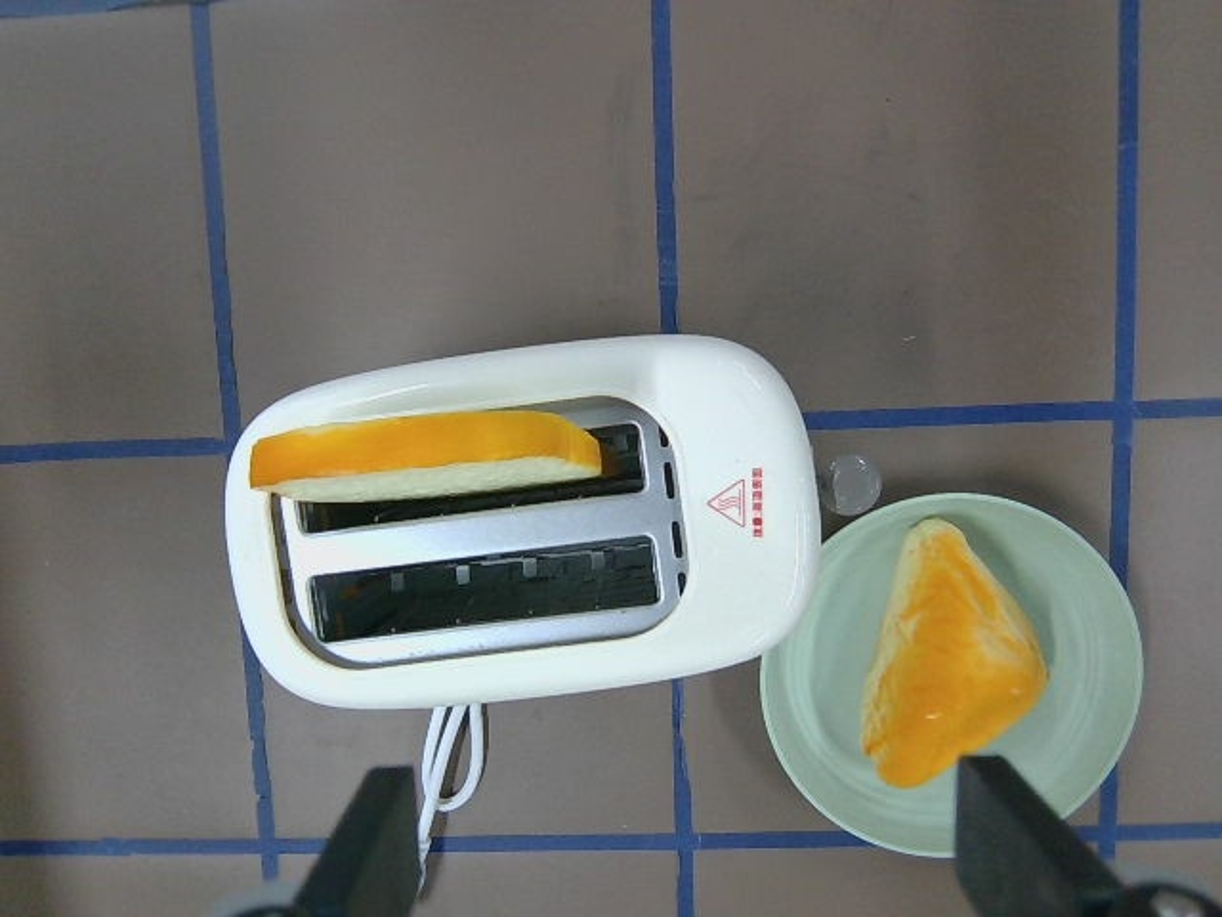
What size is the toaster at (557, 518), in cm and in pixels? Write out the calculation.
Real span ≈ 22.2 cm
Edge pixels: (230, 559), (816, 486)
Apparent span = sqrt((816 - 230)^2 + (559 - 486)^2) = 591 px
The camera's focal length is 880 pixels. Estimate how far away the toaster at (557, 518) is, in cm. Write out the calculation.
Depth = focal length * real span / apparent span = 880 * 22.2 / 591 = 33.1 cm
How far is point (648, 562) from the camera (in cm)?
33.8
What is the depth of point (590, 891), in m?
0.520
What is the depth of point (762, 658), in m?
0.474
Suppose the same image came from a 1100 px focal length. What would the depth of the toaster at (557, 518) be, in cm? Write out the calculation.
Depth = focal length * real span / apparent span = 1100 * 22.2 / 591 = 41.3 cm
